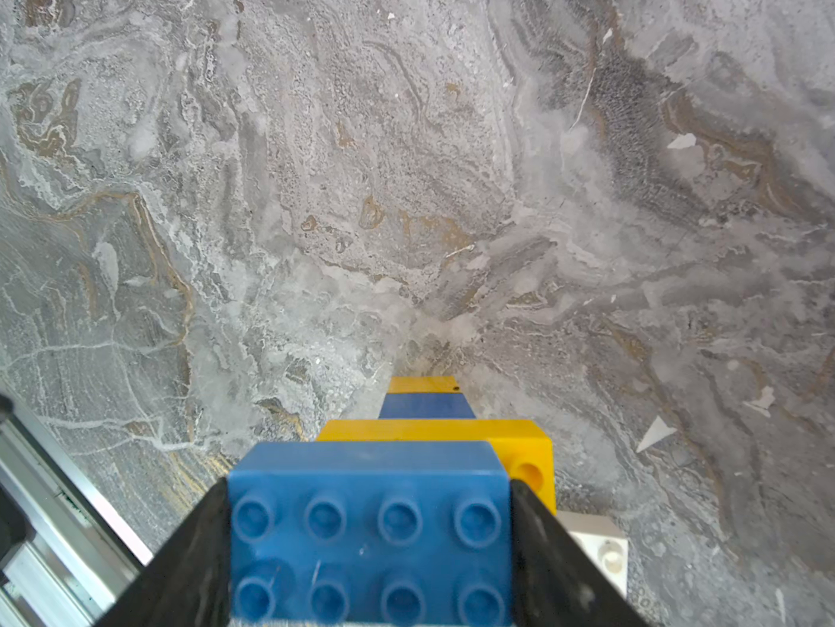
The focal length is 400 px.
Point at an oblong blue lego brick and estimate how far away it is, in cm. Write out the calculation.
Position in the image: (438, 550)
Edges: (233, 535), (510, 535)
Apparent size = 510 - 233 = 277 px
True size ≈ 5.6 cm
Distance from the camera = focal length × true size / apparent size = 400 × 5.6 / 277 = 8.1 cm
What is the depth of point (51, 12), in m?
0.24
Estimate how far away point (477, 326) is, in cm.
20.1
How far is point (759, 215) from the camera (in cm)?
18.9
